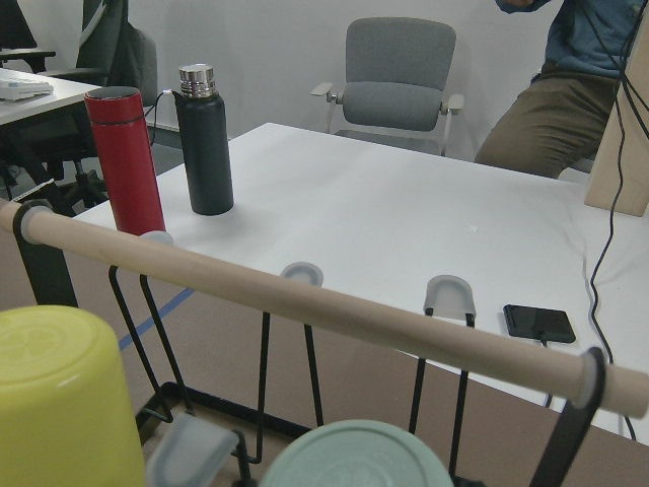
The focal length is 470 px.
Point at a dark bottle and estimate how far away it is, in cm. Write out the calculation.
Position in the image: (199, 106)
Edge pixels: (194, 65), (216, 215)
Apparent span = √((216 - 194)² + (215 - 65)²) = 152 px
True span ≈ 23.1 cm
Depth = focal length × true span / apparent span = 470 × 23.1 / 152 = 71.4 cm
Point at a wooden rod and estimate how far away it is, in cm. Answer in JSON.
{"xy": [499, 357], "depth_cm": 14.2}
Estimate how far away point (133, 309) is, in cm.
42.3
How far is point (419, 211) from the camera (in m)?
0.804
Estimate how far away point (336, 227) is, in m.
0.750
